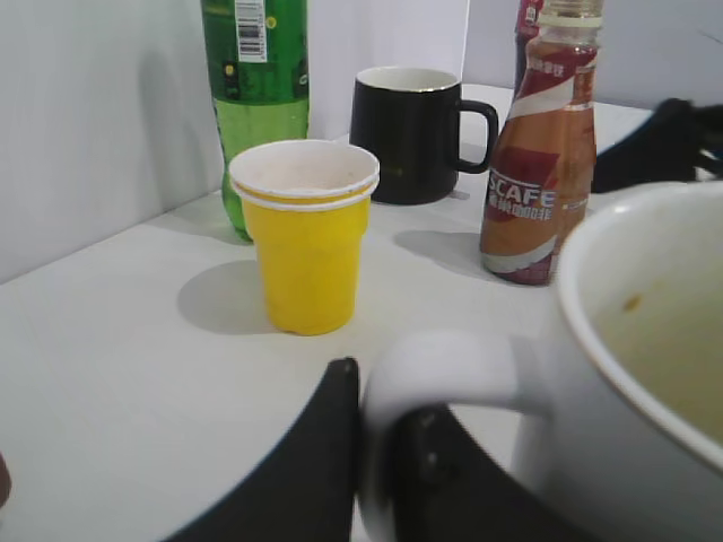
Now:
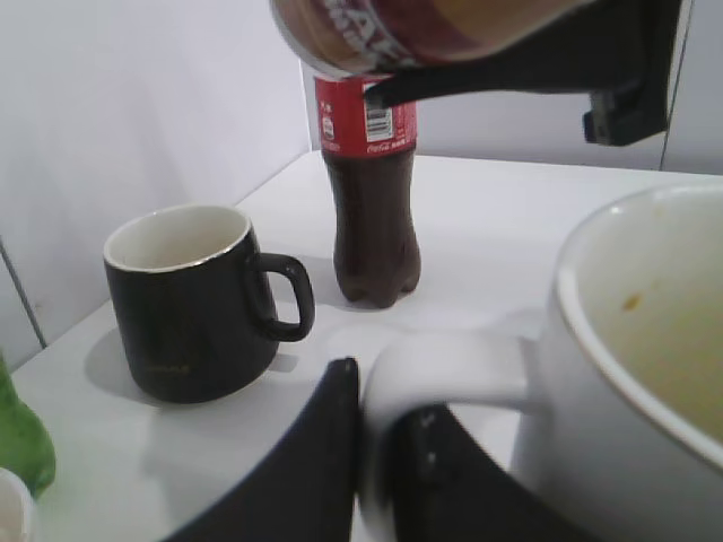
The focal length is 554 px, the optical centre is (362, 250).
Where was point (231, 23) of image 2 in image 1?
out of view
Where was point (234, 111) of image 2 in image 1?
[418, 27]
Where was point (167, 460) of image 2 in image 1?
[383, 226]
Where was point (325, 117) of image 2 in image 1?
[530, 7]
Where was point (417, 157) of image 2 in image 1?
hidden
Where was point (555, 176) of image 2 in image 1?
hidden
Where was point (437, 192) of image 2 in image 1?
hidden
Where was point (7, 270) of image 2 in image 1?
hidden
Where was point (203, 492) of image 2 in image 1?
[413, 243]
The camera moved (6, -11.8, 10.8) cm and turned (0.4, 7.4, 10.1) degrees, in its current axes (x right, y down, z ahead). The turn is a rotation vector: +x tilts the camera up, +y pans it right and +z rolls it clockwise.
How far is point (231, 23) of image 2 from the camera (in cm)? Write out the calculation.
Same point in image 1: out of view, so can't triangulate
Depth ≈ 52.3 cm
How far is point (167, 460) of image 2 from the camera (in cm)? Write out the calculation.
Same point in image 1: (383, 226)
Lens distortion: small
With the camera's turn undone = (383, 226) rotated by (-0.4, -7.4, -10.1) degrees = (307, 233)
Disparity in y = 233 − 460 = -227 px
Pixels from centre = 233 − 250 = -17 px
Depth = (focal length × move down − pixels from centre × move ahead) / disparity = (554 × (-11.8) − (-17) × 10.8) / (-227) = (-6537.2 − (-183.6)) / (-227) = -6353.6 / (-227) = 28.0 cm
